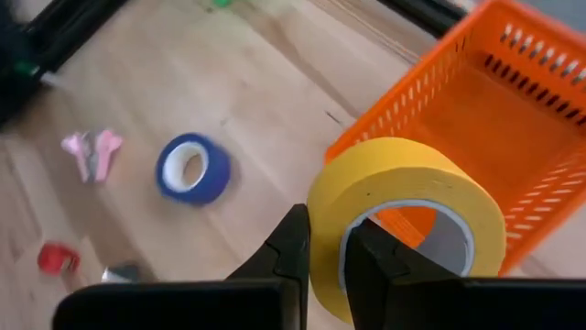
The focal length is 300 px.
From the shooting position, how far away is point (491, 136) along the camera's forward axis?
21.5 cm

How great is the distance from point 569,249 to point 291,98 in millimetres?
229

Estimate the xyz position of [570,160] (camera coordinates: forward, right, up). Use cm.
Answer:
(19.3, 17.9, 0.3)

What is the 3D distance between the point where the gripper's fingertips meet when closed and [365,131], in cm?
9.8

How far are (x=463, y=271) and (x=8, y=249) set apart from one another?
1.435 ft

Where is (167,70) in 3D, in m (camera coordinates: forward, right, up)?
(0.324, -0.145, 0.105)

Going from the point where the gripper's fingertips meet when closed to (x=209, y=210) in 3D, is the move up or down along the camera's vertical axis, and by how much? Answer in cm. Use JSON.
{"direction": "down", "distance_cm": 2.1}

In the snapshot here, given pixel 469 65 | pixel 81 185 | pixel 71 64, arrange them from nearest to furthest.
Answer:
pixel 469 65
pixel 81 185
pixel 71 64

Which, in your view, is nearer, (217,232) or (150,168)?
(217,232)

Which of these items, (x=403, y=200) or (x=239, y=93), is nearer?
(x=403, y=200)

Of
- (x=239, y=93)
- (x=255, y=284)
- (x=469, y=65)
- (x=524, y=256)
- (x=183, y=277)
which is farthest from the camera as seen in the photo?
(x=239, y=93)

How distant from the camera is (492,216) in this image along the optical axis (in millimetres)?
86

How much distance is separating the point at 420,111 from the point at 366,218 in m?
0.168

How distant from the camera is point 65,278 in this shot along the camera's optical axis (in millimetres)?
291

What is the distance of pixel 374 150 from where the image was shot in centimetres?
9.4

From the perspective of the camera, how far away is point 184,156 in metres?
0.272

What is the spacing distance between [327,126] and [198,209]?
138mm

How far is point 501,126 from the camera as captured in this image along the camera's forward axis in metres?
0.214

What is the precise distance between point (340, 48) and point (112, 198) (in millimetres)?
270

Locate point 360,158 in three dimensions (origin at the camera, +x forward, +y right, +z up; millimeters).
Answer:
(93, 19, 2)

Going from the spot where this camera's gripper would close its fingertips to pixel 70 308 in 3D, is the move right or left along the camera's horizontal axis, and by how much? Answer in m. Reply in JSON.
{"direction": "left", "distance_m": 0.038}

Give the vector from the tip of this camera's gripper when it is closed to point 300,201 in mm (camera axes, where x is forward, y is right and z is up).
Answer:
(135, -9, -11)

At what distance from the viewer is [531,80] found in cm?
19.8

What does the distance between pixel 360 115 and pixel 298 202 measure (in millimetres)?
89

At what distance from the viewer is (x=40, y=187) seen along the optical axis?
33.2 centimetres

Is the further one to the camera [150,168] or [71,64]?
[71,64]

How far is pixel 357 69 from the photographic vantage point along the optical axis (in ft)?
0.854
